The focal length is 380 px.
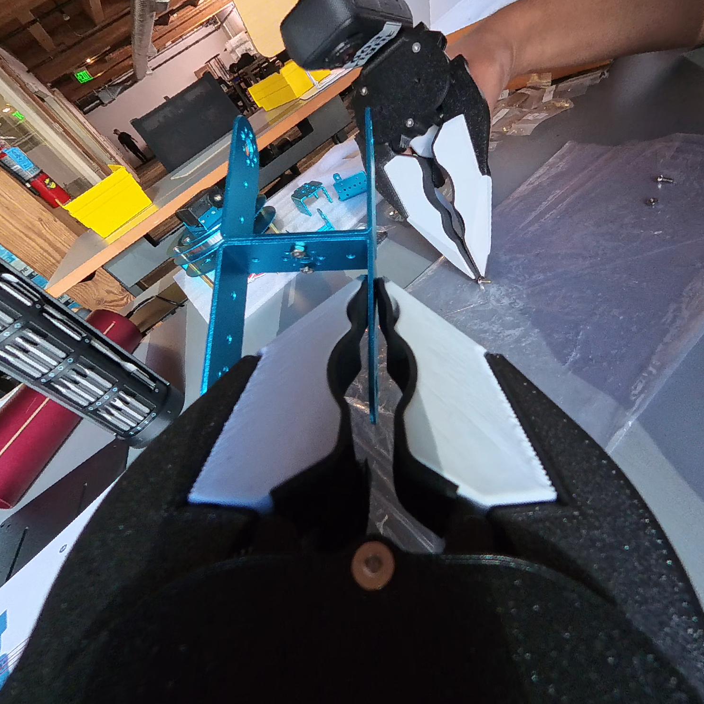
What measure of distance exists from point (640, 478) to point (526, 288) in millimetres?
123

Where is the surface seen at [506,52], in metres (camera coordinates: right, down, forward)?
(0.121, -0.233, 0.265)

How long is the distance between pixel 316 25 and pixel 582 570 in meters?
0.228

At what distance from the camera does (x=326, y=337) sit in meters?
0.101

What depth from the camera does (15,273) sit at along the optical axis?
0.883ft

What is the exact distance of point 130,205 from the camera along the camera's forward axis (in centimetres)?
125.1

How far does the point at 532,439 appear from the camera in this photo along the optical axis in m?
0.073

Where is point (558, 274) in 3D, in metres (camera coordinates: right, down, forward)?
(0.129, -0.050, 0.222)

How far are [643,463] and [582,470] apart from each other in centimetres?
10.8

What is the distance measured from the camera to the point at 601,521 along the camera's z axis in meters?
0.060

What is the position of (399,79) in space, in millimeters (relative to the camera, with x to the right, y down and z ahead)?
(33, -180, 232)

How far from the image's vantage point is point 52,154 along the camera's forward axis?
4.851 m

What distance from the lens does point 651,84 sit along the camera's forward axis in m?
0.295

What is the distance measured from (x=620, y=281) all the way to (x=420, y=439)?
7.47 inches

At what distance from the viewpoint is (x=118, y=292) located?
242.6 cm

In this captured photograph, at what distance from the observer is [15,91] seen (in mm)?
4623

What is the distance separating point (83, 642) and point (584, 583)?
0.215ft

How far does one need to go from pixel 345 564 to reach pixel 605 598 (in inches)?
1.39
